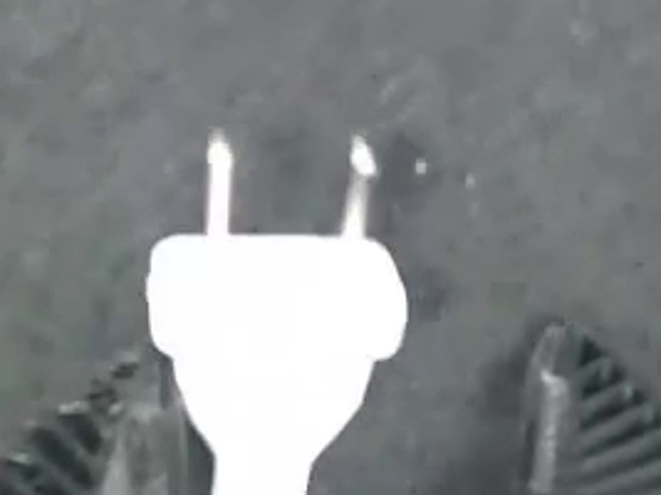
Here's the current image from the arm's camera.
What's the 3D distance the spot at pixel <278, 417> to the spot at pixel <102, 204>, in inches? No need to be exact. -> ~1 inch.
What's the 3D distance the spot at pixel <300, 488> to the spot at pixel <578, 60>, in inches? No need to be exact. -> ~2 inches.
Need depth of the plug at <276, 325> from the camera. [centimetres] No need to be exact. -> ~11 centimetres.
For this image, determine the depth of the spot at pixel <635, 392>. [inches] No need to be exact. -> ~4 inches.
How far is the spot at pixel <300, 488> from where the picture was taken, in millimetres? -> ~118 millimetres.
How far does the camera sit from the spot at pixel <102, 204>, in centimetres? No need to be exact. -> ~11 centimetres.
